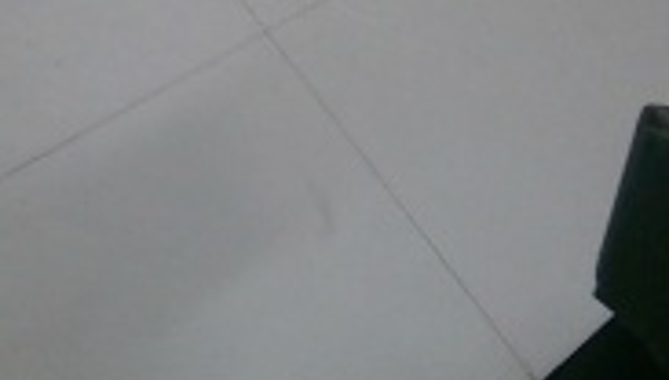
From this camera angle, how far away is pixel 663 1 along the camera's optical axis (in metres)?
0.269

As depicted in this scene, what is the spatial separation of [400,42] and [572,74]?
53 millimetres

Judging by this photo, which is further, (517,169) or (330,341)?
(517,169)

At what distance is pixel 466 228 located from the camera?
209 millimetres

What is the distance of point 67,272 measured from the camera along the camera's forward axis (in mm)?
163

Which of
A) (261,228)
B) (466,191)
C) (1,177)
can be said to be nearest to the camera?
(1,177)

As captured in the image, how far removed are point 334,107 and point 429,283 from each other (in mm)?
49

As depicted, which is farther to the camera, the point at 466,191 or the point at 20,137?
the point at 466,191

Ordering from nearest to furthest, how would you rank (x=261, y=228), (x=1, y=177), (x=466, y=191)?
(x=1, y=177), (x=261, y=228), (x=466, y=191)

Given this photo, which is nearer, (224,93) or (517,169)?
(224,93)

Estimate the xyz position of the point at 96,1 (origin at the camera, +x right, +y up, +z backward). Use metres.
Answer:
(-0.059, 0.047, -0.190)

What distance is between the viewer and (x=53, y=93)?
0.581 ft

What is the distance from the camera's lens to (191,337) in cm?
17.0

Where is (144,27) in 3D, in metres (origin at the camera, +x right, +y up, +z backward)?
(-0.047, 0.041, -0.193)

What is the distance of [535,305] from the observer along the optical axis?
0.687ft

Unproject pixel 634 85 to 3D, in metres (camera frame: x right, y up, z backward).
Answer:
(0.083, 0.030, -0.251)

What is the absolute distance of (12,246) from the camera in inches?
6.30

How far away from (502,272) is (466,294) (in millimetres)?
13

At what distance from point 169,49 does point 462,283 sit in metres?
0.091

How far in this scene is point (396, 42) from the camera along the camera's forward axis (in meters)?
0.223

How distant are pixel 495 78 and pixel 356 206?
6.1 centimetres

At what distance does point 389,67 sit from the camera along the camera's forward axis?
0.219 m
